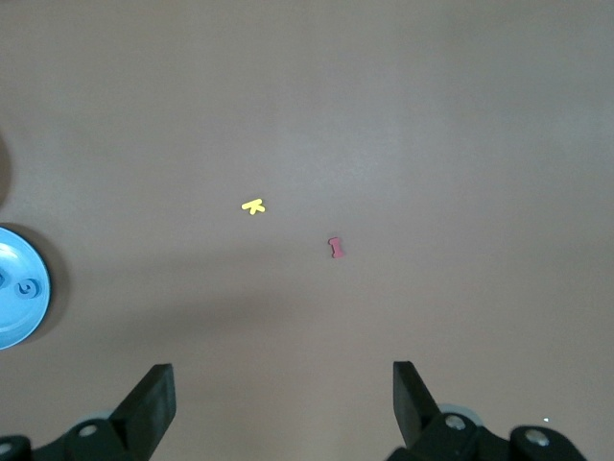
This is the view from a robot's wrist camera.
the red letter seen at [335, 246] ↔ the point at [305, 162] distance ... 14.3 cm.
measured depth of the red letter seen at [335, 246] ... 60.8 cm.
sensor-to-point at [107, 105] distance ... 56.3 cm.
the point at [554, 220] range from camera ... 62.8 cm.
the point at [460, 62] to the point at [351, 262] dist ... 36.7 cm.
